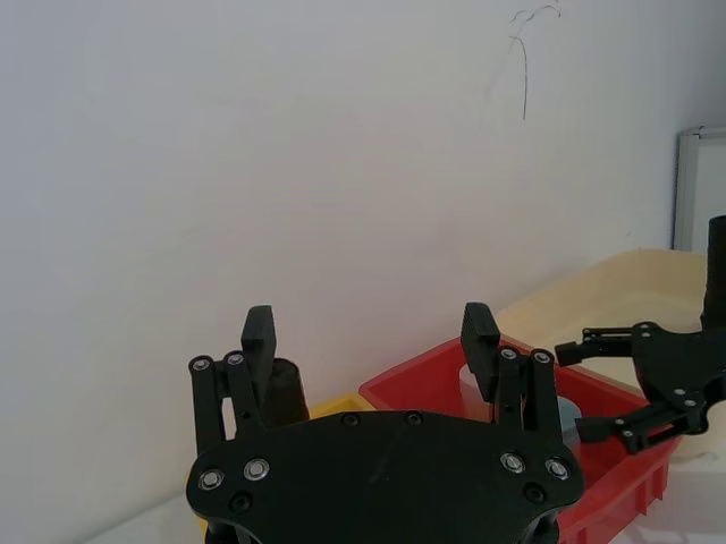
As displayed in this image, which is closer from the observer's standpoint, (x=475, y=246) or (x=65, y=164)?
(x=65, y=164)

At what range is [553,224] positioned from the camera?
26.15 inches

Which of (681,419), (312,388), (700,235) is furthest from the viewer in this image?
(700,235)

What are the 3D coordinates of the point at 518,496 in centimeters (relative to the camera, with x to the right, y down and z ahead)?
(3.4, 5.1, 9.8)

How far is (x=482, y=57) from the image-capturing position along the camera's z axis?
539 millimetres

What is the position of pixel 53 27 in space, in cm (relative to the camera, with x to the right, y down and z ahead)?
(-23.3, -17.8, 33.2)

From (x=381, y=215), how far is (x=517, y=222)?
229 mm

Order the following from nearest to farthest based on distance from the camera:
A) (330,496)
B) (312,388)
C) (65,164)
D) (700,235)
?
(330,496) → (65,164) → (312,388) → (700,235)

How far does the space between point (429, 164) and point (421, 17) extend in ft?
0.523

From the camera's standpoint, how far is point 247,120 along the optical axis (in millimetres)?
413

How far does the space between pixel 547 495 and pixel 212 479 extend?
7.7 cm

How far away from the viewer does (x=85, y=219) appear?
14.11 inches

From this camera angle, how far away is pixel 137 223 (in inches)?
14.96

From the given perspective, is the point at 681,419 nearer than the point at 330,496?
No

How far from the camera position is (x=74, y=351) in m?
0.370

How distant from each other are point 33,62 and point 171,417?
319mm

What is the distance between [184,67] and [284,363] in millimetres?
264

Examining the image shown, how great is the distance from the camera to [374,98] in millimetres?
476

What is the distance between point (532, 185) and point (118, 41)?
0.515m

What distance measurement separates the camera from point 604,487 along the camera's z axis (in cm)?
30.2

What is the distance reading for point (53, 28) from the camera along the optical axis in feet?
1.090

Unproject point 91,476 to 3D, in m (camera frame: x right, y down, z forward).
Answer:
(-0.249, 0.193, 0.403)

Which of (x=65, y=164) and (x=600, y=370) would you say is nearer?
(x=65, y=164)
